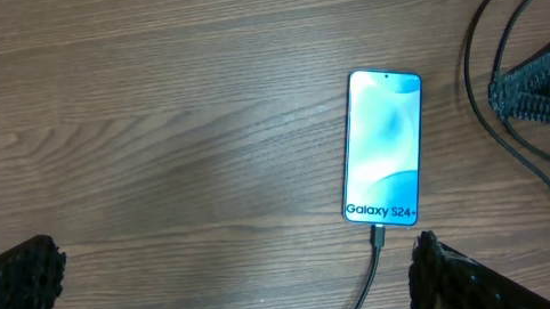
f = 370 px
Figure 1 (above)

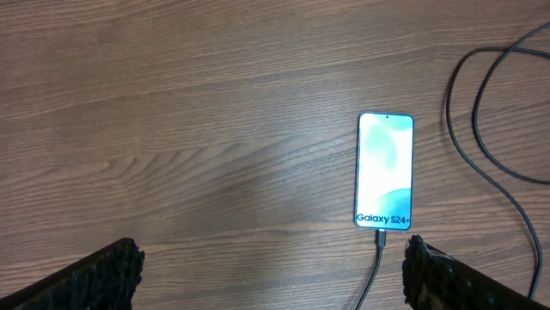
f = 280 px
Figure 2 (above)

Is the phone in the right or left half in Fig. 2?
right
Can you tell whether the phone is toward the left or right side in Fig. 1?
right
